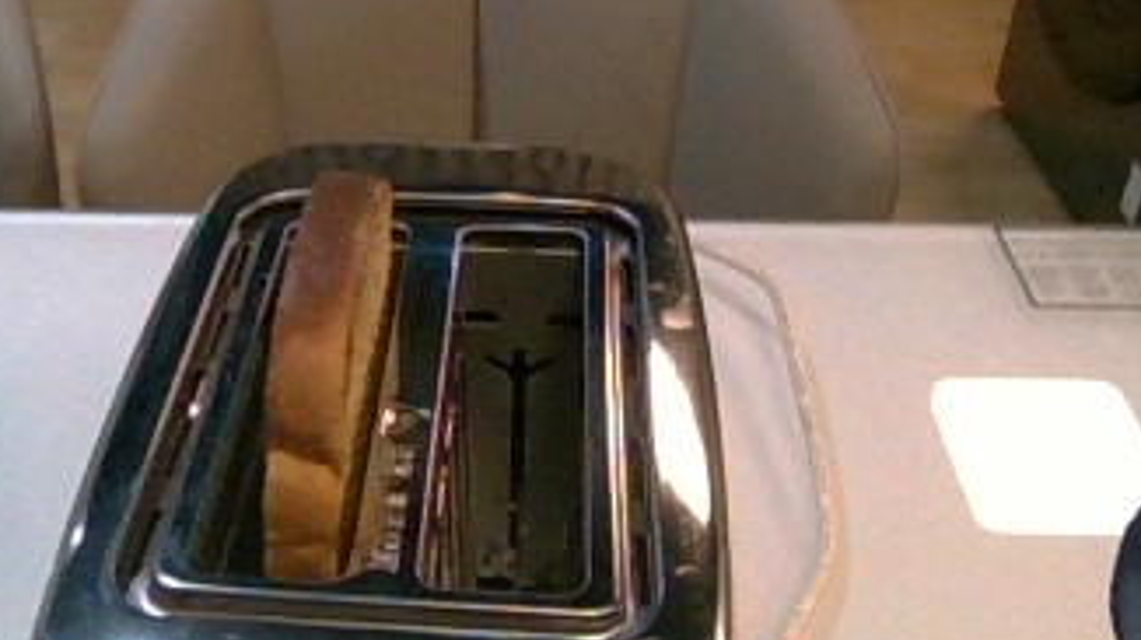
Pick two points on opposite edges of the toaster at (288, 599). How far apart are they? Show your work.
True size ~ 14.4 cm
Opposite edges: (47, 599), (729, 599)
Size in pixels = 729 - 47 = 682 px
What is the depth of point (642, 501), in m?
0.313
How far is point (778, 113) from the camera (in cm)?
83.8
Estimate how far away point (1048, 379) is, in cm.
63.6
